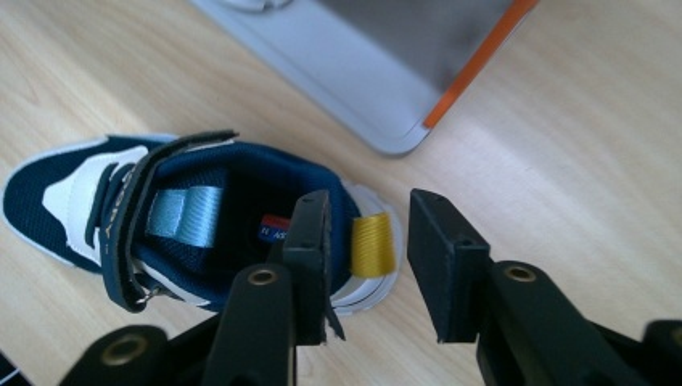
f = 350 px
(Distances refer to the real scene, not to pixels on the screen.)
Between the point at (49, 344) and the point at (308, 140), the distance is 8.2 inches.
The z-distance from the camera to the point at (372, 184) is 9.1 inches.
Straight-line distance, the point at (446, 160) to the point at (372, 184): 2.1 inches.
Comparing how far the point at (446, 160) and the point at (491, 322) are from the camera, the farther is the point at (446, 160).
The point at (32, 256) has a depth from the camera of 8.9 inches.
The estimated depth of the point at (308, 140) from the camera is 9.3 inches.
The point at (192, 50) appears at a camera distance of 9.7 inches.
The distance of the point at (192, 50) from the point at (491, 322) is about 10.1 inches.
